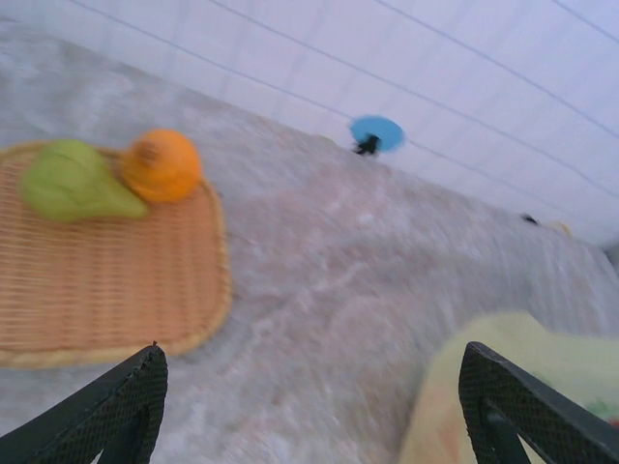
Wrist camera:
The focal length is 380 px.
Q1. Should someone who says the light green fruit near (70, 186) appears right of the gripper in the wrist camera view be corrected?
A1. yes

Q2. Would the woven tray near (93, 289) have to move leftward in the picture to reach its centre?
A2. no

